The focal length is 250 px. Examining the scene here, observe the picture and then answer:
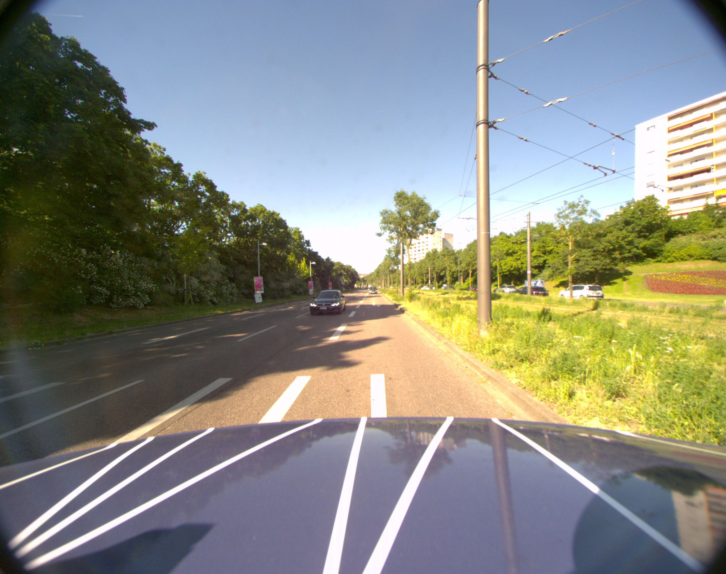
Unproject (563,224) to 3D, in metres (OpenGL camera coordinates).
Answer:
(14.86, 4.89, -19.02)

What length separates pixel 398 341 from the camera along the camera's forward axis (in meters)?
7.73

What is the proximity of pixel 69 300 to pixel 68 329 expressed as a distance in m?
1.89

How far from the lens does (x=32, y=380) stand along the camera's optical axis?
525 cm

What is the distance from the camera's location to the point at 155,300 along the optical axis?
54.1ft

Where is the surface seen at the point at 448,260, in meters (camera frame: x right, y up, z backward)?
(15.80, 5.55, -47.79)

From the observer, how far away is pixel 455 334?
6324 mm

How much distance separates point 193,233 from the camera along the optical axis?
20.9 metres

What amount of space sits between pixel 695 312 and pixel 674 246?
121 ft

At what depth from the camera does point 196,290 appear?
19.5m

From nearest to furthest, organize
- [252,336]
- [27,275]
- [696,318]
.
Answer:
[252,336] → [696,318] → [27,275]

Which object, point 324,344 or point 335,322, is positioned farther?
point 335,322

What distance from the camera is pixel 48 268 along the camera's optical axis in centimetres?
1208

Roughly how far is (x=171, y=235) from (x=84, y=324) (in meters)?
10.7

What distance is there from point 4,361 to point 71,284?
7.61 m

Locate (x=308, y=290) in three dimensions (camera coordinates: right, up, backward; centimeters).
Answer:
(-1088, -8, -4930)

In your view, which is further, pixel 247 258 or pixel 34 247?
pixel 247 258

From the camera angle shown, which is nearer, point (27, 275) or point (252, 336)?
point (252, 336)

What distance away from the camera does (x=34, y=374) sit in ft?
18.8

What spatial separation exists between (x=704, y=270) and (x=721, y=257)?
311 cm

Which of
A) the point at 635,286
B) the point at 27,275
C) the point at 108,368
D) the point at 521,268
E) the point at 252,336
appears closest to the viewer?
the point at 108,368

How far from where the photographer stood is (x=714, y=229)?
3577cm

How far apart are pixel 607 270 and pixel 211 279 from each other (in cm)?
4553
